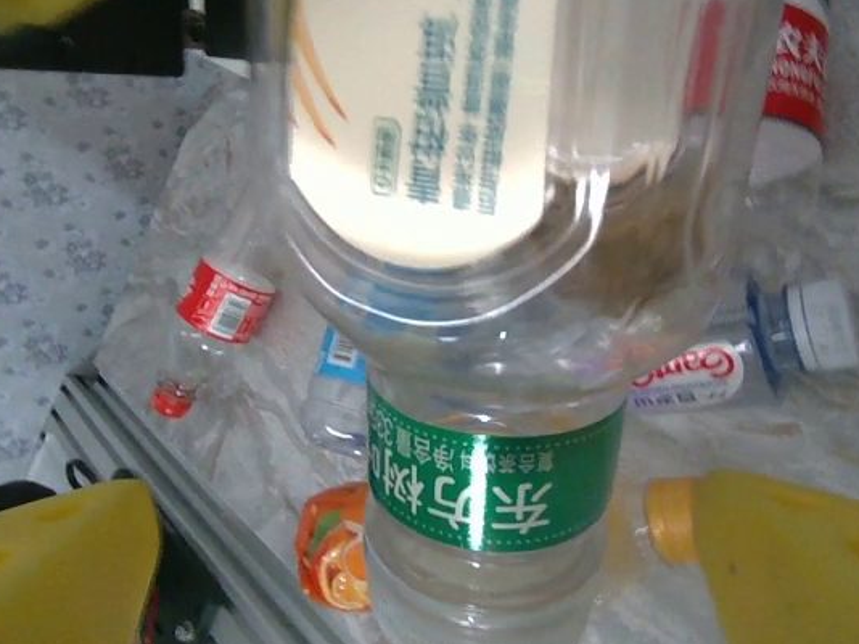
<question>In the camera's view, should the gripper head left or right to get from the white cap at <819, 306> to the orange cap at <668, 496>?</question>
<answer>left</answer>
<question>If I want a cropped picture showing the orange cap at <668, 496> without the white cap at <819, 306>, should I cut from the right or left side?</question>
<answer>right</answer>
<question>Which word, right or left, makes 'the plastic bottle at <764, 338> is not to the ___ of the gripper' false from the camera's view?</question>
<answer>right</answer>
